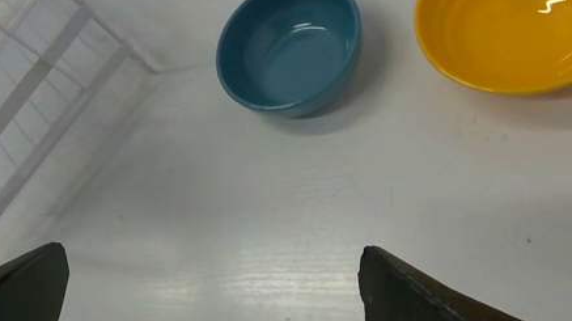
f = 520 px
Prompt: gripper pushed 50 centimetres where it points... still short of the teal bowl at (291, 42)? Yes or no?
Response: no

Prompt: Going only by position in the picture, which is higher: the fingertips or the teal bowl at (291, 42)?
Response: the teal bowl at (291, 42)

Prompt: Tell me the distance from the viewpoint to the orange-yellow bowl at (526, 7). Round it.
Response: 34 centimetres

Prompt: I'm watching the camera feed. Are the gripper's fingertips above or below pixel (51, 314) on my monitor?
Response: above

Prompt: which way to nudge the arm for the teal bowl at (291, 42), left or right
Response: right

